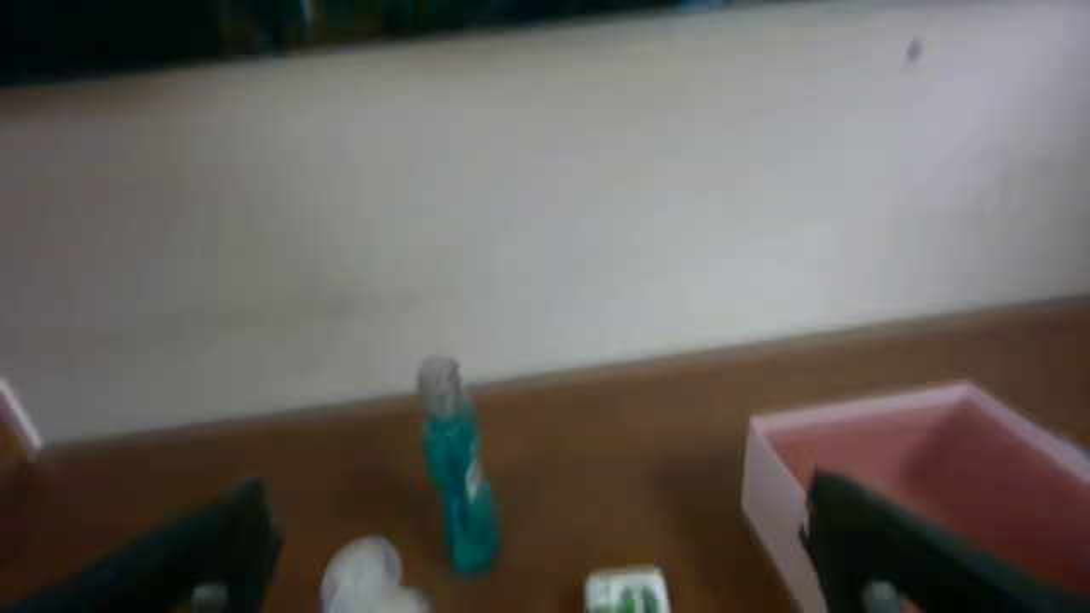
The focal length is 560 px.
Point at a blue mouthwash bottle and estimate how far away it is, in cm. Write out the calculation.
Location: (452, 448)
Edge pixels: (430, 470), (478, 459)
Size in pixels = √((478 − 430)² + (470 − 459)²) = 49 px
Actual size ≈ 3.5 cm
Distance = focal length × actual size / size in pixels = 560 × 3.5 / 49 = 40.0 cm
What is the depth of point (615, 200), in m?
0.614
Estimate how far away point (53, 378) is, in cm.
63.5
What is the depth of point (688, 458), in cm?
53.7
